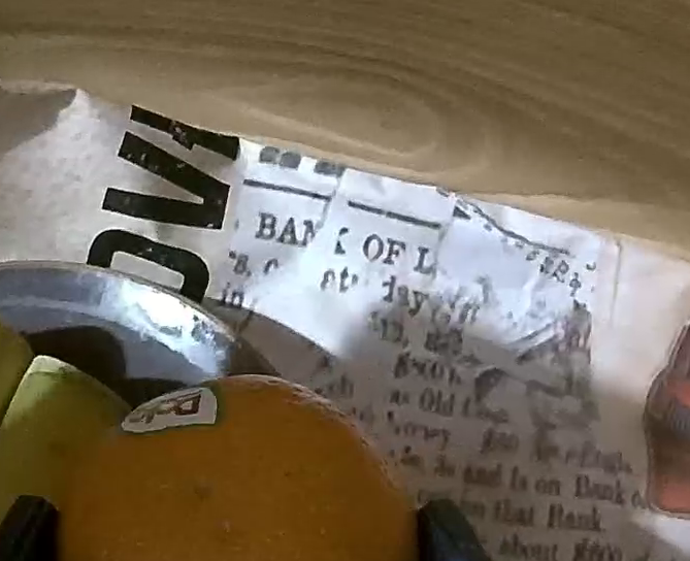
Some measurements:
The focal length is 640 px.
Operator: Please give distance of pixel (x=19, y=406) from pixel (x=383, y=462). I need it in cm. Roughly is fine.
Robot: 9
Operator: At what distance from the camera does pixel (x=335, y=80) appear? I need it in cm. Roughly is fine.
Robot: 19
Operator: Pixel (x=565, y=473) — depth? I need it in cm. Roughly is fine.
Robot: 18
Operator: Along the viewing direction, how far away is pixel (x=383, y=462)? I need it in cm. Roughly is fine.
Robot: 11
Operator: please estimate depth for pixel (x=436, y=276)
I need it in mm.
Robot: 216
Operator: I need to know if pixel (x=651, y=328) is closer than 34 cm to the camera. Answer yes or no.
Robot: yes
